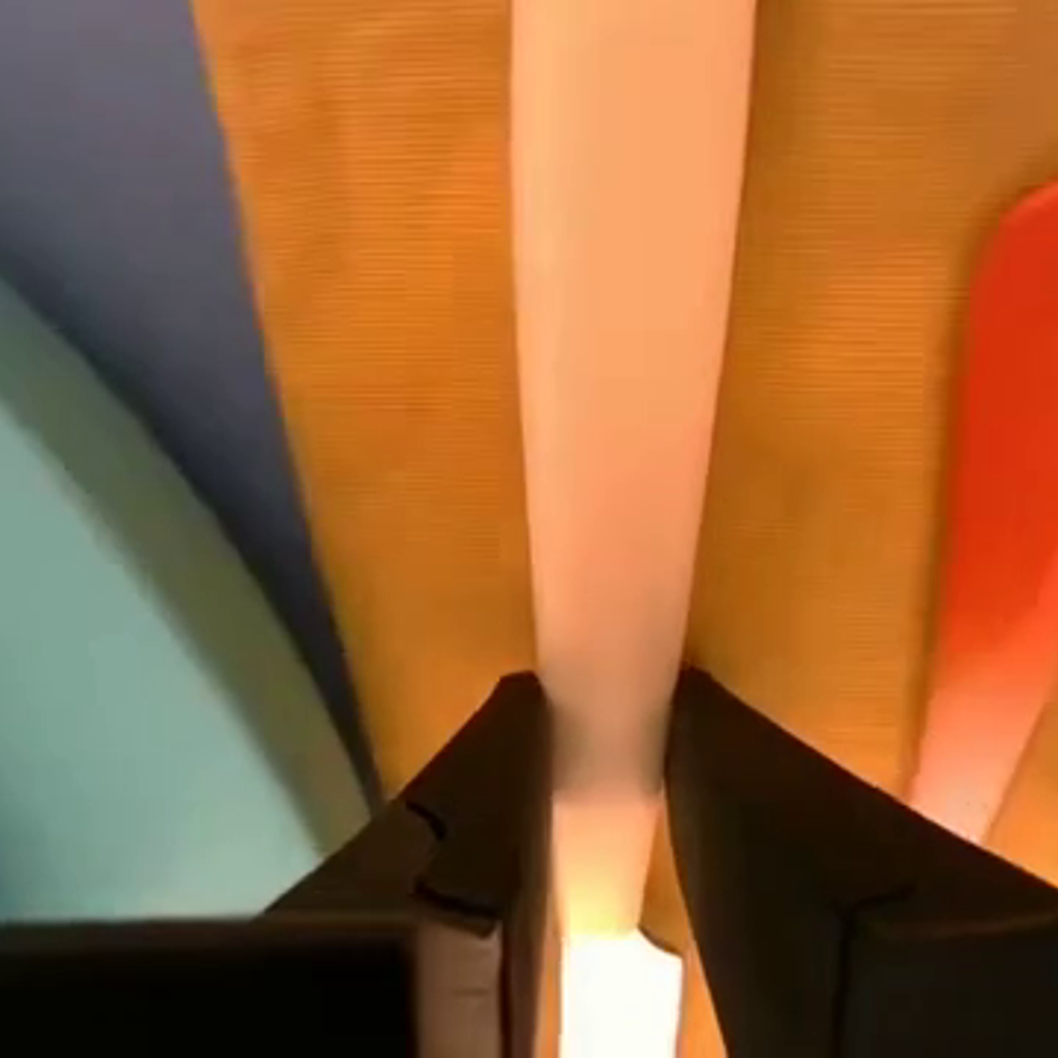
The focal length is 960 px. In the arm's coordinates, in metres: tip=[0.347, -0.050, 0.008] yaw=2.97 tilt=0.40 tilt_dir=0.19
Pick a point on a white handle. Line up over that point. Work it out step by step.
White handle: at (624, 351)
Spot straight below the gripper: (595, 704)
Offset right in the picture ≈ 0.003 m
Offset up in the picture ≈ 0.043 m
Picture right, in the arm's axes = (cos(yaw), sin(yaw)) = (cos(2.97), sin(2.97)) = (-0.985, 0.171)
Picture up, in the arm's axes = (-sin(yaw), cos(yaw)) = (-0.171, -0.985)
Move = offset right · picture right + offset up · picture up = 0.003 · (-0.985, 0.171) + 0.043 · (-0.171, -0.985) = (-0.010, -0.042) m
Target = tip + move = (0.347, -0.050) + (-0.010, -0.042) = (0.337, -0.092) m
Distance to move = √((-0.010)² + (-0.042)²) = 0.043 m
Lined up before the move (within 0.02 m)? 0.043 ≥ 0.02, so no
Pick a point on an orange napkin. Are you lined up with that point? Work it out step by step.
Orange napkin: at (850, 295)
Spot straight below the gripper: (595, 704)
Offset right in the picture ≈ 0.020 m
Offset up in the picture ≈ 0.047 m
Picture right, in the arm's axes = (cos(yaw), sin(yaw)) = (cos(2.97), sin(2.97)) = (-0.985, 0.171)
Picture up, in the arm's axes = (-sin(yaw), cos(yaw)) = (-0.171, -0.985)
Move = offset right · picture right + offset up · picture up = 0.020 · (-0.985, 0.171) + 0.047 · (-0.171, -0.985) = (-0.028, -0.043) m
Target = tip + move = (0.347, -0.050) + (-0.028, -0.043) = (0.319, -0.093) m
Distance to move = √((-0.028)² + (-0.043)²) = 0.051 m
Lined up (within 0.02 m)? 0.051 ≥ 0.02, so no
